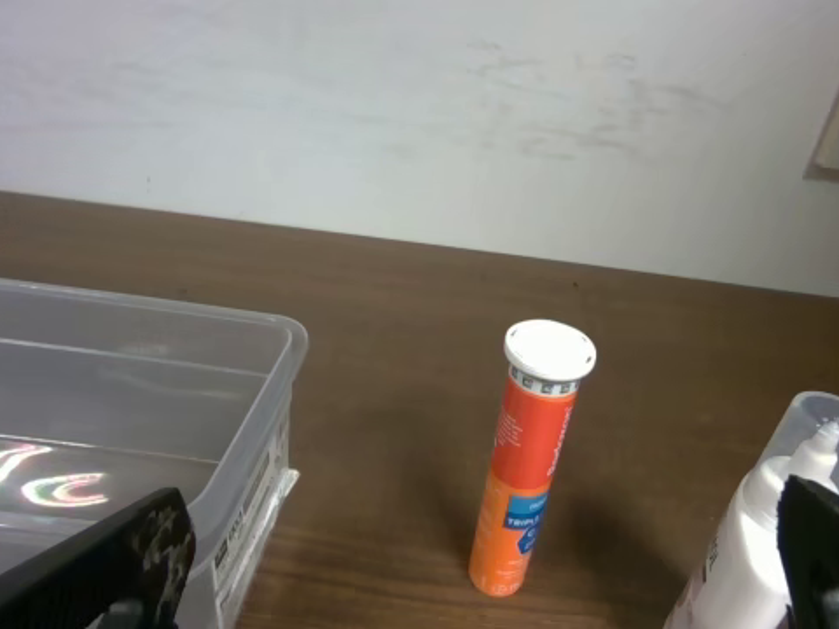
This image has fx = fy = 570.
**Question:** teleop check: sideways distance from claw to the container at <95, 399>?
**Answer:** Estimate: 19.6 cm left.

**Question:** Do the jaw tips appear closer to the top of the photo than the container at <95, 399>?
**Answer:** No.

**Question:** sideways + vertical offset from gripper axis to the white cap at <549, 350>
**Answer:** The alignment correction needed for the white cap at <549, 350> in the gripper's own frame is 3.1 cm right and 2.8 cm down.

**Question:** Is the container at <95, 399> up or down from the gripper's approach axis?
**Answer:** In the gripper's own frame, the vertical direction toward the container at <95, 399> is down.

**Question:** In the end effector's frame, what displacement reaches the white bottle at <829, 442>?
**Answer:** Shift 12.3 cm right, 4.7 cm down and 8.2 cm forward.

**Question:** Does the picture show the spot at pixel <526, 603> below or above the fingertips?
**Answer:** The spot at pixel <526, 603> appears below the fingertips in the picture.

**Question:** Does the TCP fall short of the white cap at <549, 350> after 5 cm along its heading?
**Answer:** yes

